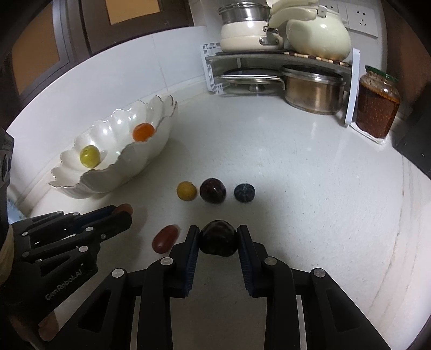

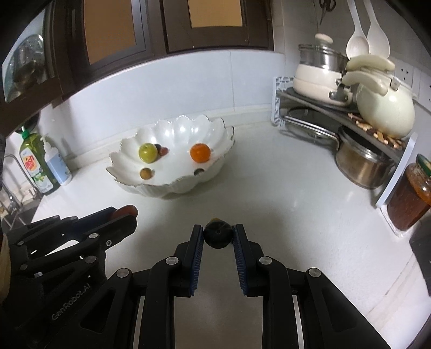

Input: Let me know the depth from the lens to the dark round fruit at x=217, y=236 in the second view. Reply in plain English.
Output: It's 116 mm away.
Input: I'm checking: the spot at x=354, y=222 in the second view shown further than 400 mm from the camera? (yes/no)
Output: No.
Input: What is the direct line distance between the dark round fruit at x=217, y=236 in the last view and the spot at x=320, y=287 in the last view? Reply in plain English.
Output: It's about 78 mm.
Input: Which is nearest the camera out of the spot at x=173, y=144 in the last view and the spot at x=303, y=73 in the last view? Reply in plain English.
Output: Going with the spot at x=303, y=73 in the last view.
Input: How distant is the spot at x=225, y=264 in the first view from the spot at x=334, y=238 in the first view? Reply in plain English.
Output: 108 mm
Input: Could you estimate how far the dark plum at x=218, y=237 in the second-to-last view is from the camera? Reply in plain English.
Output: 107 mm.
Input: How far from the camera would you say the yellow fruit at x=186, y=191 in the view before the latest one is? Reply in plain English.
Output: Depth: 181 mm.
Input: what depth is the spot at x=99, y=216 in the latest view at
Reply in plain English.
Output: 120 mm from the camera.
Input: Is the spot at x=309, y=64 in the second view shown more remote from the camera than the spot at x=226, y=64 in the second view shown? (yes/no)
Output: No.
